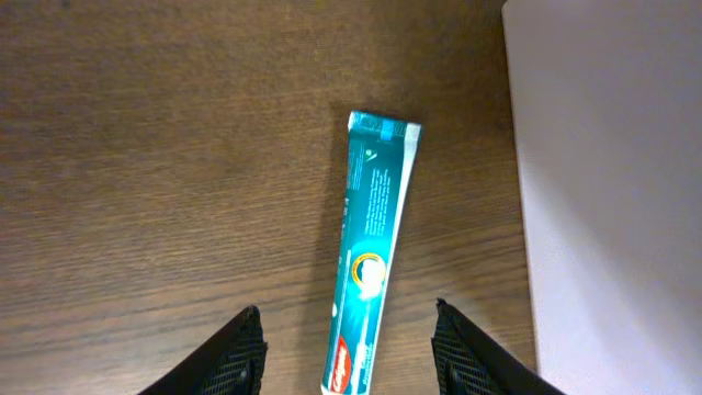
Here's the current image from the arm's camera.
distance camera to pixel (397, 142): 0.165 m.
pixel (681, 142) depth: 0.092 m.
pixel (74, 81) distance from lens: 0.164 m.
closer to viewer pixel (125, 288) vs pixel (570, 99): Pixel (570, 99).
